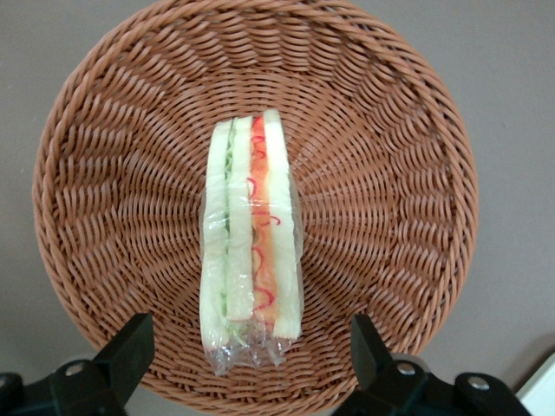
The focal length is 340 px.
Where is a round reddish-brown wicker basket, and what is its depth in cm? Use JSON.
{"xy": [390, 172], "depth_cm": 25.5}
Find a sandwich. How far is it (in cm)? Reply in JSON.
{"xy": [251, 234], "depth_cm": 17.7}
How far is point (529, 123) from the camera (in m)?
0.259
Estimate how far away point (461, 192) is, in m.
0.208
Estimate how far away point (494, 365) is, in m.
0.295
